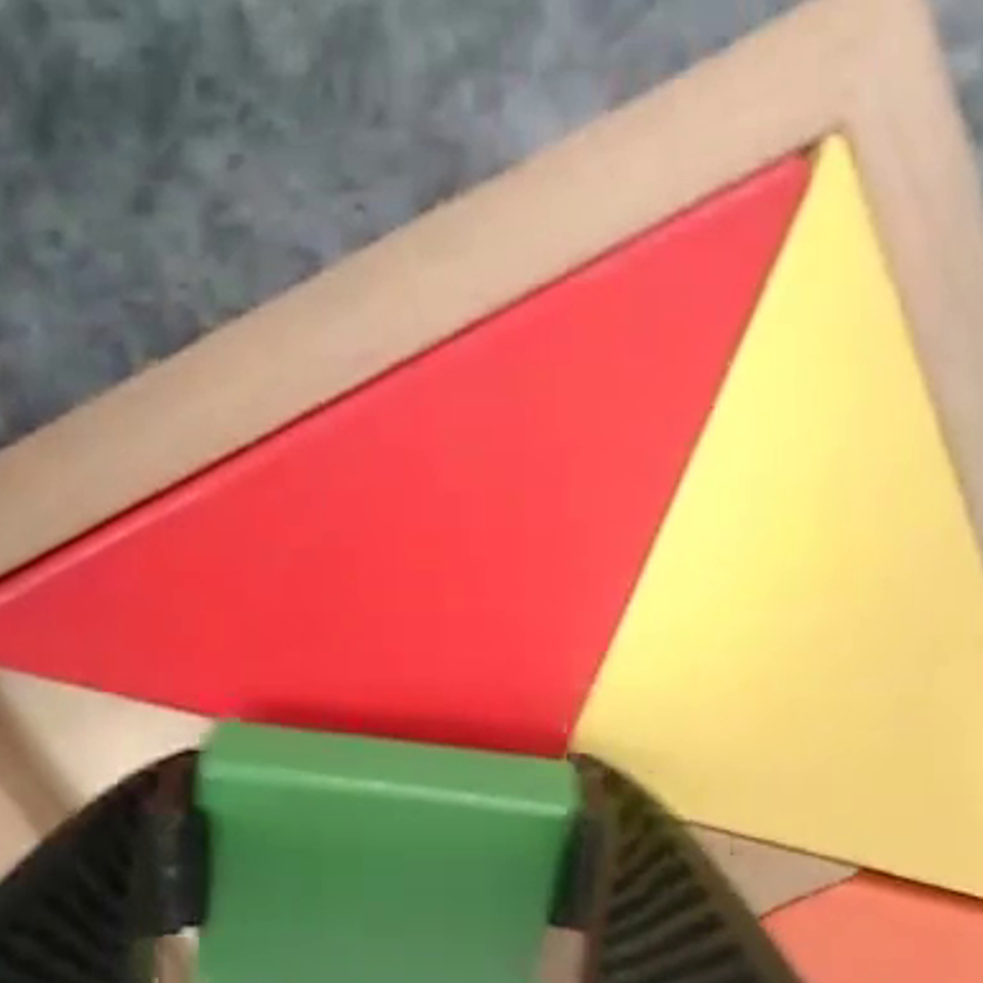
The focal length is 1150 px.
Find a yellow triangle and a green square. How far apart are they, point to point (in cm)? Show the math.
Yellow triangle: pixel (808, 680), depth ≈ 12.3 cm
Green square: pixel (381, 871), depth ≈ 11.7 cm
Gap in the image plane ≈ 4.9 cm
Depth gap = 12.3 − 11.7 = 0.6 cm
Total distance = √(gap in the image plane² + depth gap²) = √(4.9² + 0.6²) = 4.9 cm
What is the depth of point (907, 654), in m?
0.122
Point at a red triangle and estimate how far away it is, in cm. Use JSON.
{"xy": [417, 560], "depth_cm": 11.6}
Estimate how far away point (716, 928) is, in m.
0.097
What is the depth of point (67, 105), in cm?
10.7
